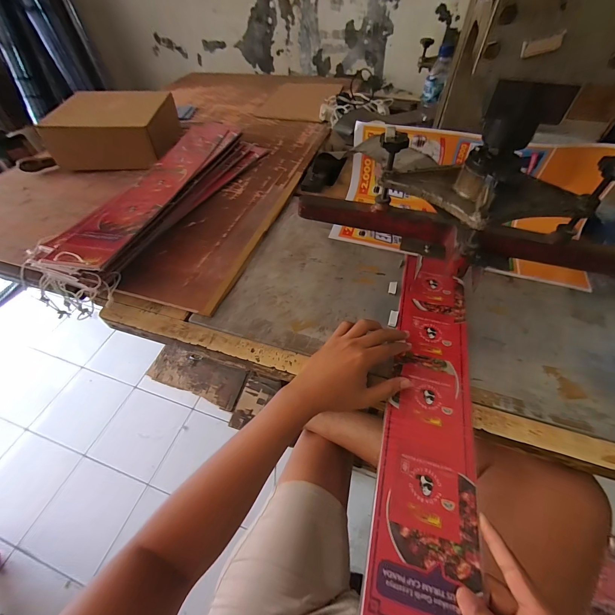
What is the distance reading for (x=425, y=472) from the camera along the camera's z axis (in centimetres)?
34.6

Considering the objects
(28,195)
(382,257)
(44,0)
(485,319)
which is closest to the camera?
(485,319)

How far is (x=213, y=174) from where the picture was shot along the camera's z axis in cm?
72.5

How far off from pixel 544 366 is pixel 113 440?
1.50 meters

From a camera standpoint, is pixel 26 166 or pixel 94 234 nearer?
pixel 94 234

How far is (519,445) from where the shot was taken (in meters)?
0.38

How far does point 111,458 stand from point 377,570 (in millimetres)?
1312

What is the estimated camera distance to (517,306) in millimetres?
495

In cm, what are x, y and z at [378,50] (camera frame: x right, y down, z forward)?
(33.9, -122.6, 143.3)

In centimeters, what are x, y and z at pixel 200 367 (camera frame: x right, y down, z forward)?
(-51.2, 28.8, 144.1)

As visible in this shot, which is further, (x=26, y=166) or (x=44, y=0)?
(x=44, y=0)

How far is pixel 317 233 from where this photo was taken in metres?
0.63

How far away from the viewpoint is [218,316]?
496 millimetres

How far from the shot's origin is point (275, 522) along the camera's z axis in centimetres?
51.5

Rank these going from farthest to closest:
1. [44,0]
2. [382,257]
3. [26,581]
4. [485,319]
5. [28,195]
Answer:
[44,0] > [26,581] > [28,195] > [382,257] > [485,319]

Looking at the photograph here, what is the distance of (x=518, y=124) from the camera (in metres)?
0.32

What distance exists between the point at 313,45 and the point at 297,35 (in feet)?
0.30

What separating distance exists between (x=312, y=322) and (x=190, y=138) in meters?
0.63

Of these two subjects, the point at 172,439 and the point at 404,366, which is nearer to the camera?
the point at 404,366

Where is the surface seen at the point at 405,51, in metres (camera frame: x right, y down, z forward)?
(0.461, -1.198, 1.407)

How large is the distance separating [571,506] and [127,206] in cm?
82.5

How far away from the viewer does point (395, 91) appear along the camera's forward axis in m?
1.53

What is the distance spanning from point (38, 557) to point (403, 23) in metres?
2.60
